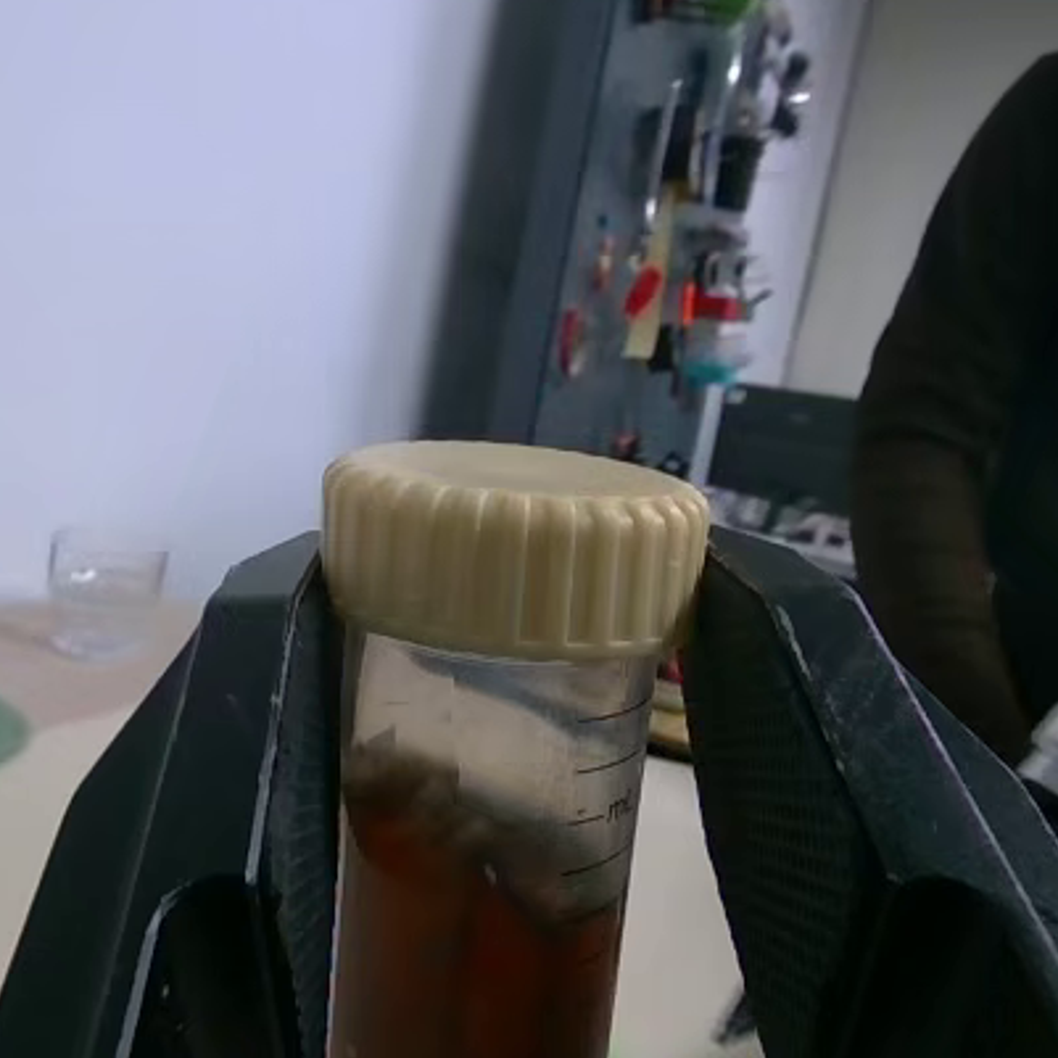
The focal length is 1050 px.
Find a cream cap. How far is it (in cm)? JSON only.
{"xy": [523, 552], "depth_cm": 7.9}
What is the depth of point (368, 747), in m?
0.088
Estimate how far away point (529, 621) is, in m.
0.080
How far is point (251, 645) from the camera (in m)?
0.077
